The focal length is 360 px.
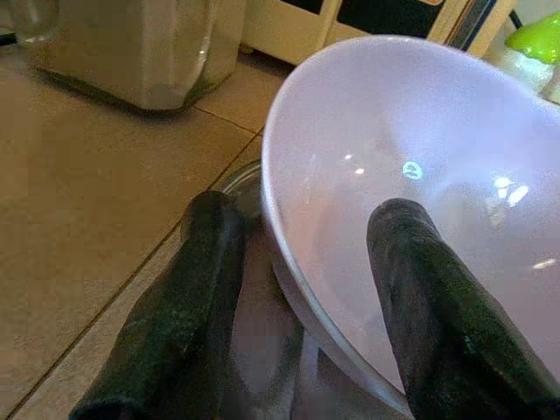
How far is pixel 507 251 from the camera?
0.165 metres

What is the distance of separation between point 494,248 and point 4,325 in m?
0.205

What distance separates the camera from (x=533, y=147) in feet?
0.529

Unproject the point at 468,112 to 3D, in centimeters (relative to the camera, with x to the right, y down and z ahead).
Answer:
(8.9, -4.8, 16.7)

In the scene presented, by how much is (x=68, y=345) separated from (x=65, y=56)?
16.7 centimetres

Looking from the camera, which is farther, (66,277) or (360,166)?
(360,166)

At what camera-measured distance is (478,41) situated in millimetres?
267

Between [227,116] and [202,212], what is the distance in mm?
177

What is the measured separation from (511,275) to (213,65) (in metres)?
0.213

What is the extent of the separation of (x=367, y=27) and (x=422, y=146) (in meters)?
0.154

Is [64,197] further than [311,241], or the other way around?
[64,197]

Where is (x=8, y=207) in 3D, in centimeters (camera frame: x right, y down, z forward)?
(-12.1, -0.2, 15.5)

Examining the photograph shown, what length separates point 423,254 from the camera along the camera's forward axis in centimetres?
7.3

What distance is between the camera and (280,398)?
0.122 metres

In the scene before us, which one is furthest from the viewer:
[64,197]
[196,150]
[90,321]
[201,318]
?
[196,150]

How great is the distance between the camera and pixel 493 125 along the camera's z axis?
16.6 centimetres

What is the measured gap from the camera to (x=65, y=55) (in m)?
0.203

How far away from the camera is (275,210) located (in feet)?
0.303

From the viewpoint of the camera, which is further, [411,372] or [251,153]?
[251,153]

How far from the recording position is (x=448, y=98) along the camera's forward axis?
164 mm

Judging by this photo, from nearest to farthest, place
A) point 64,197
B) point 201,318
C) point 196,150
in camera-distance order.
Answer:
point 201,318, point 64,197, point 196,150

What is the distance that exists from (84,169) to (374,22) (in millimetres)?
235

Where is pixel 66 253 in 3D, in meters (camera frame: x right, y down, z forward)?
(-0.090, 0.017, 0.147)
